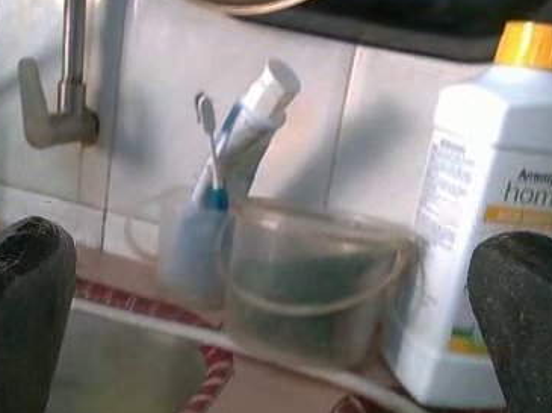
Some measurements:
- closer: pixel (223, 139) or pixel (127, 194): pixel (223, 139)
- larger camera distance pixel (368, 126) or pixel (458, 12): pixel (368, 126)
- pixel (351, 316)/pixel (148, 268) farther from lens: pixel (148, 268)
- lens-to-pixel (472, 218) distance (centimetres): 36
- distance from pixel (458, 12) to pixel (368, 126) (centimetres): 10
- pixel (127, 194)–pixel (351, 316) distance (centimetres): 25
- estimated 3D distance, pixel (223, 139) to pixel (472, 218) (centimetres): 17
